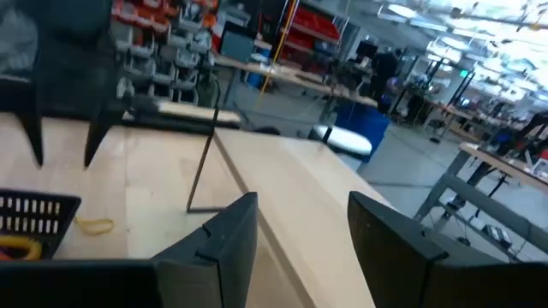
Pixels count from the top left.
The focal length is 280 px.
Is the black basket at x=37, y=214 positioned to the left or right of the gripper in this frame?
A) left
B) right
A
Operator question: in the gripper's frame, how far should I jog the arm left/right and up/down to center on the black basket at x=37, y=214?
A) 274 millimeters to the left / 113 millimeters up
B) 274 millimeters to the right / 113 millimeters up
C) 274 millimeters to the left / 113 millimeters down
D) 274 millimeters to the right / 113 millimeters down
C
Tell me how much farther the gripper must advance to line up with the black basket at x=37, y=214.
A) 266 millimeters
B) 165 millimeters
B
